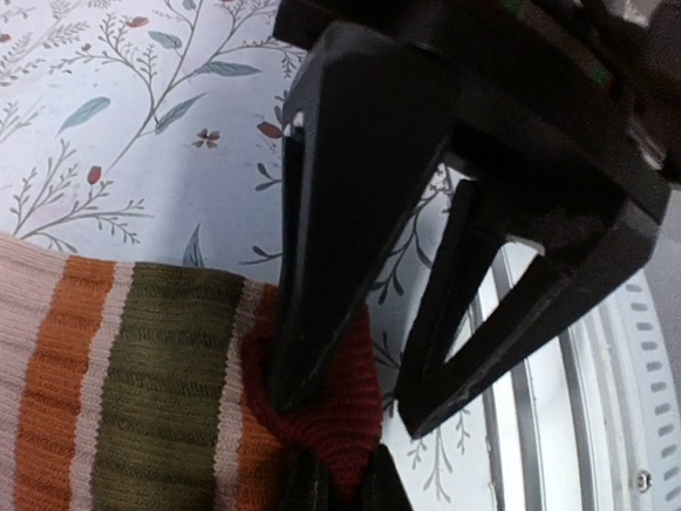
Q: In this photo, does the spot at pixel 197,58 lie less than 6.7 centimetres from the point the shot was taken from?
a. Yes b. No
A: b
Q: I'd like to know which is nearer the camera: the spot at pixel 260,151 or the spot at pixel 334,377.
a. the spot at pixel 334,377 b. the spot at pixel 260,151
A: a
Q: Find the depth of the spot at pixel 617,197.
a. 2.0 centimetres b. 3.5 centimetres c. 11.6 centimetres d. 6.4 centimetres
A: d
